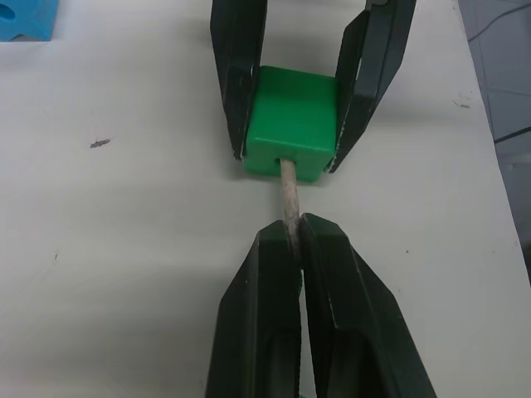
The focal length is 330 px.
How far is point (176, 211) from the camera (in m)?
0.12
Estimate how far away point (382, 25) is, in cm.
9.6
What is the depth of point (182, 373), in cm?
9.8
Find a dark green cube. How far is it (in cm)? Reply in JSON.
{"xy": [292, 124], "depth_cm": 10.5}
